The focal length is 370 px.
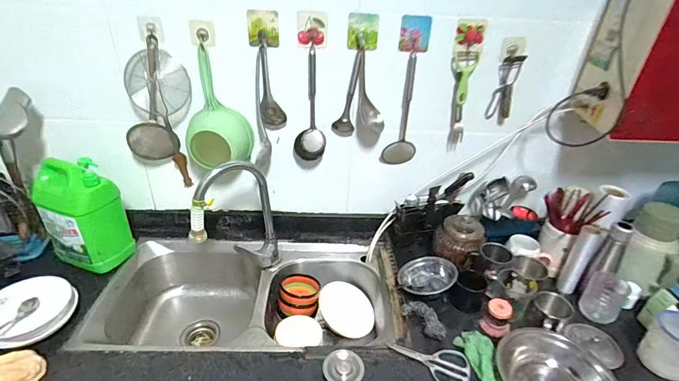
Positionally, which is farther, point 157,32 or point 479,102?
point 479,102

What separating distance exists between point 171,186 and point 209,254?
0.233 metres

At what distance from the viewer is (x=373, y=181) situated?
111.4cm

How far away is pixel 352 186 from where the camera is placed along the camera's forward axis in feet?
3.721

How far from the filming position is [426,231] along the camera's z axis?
3.466ft

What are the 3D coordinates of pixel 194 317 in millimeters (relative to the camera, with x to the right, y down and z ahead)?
(-460, 403, 1188)

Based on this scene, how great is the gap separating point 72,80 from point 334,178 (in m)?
0.737

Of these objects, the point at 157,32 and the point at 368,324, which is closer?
the point at 157,32

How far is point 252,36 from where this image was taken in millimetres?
912

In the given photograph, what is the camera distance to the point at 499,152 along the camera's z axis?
1.056 metres

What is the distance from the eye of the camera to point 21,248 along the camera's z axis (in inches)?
40.79

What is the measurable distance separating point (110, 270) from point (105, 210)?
0.571 feet

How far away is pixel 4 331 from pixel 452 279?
102.2 cm

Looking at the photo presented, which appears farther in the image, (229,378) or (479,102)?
(479,102)

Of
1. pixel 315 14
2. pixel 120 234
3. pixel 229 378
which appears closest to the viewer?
pixel 229 378

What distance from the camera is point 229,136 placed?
37.60 inches

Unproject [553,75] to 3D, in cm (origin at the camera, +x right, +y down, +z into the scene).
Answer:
(60.4, -32.5, 105.6)

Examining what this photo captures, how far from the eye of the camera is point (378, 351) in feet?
2.721

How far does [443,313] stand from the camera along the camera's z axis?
0.959 metres

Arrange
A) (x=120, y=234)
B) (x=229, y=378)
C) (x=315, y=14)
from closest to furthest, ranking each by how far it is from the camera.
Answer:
(x=229, y=378) < (x=315, y=14) < (x=120, y=234)

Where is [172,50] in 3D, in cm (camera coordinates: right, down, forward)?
(-41.3, -34.8, 92.8)

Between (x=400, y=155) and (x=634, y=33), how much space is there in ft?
1.862

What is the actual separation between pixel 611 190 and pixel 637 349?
0.379 metres
